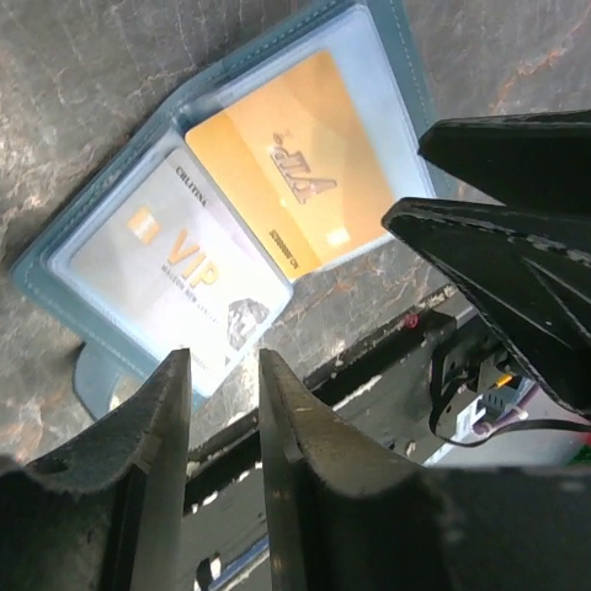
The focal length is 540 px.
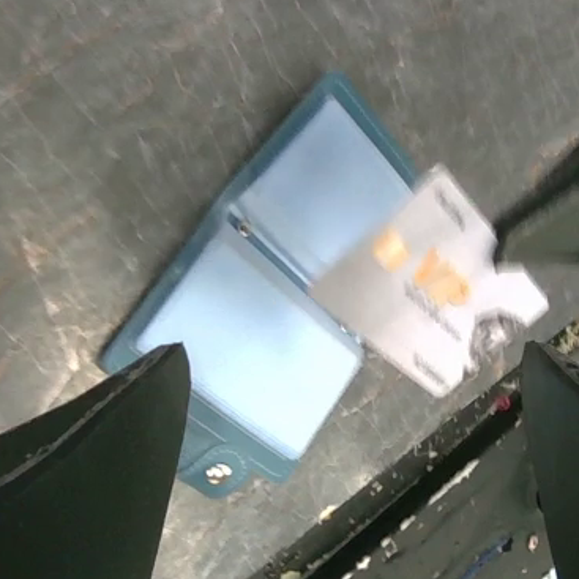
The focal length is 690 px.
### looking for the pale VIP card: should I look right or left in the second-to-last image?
left

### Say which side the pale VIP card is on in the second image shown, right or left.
right

